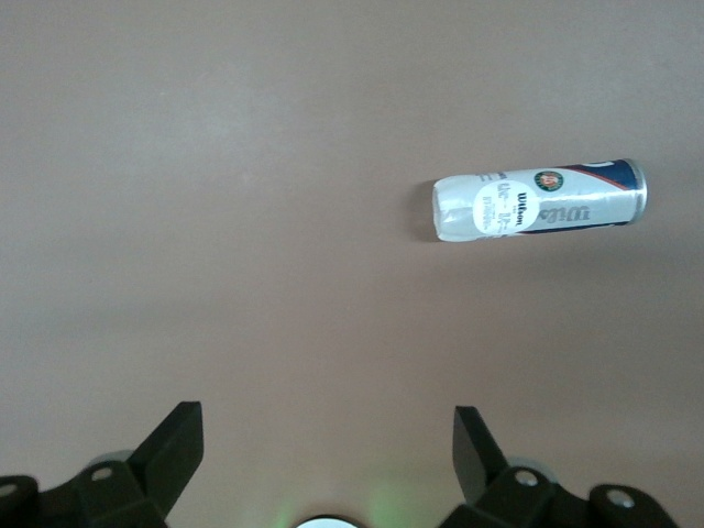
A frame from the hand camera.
At which pixel can you see the can, and how far away, in centimetres?
x=536, y=204, 45 centimeters
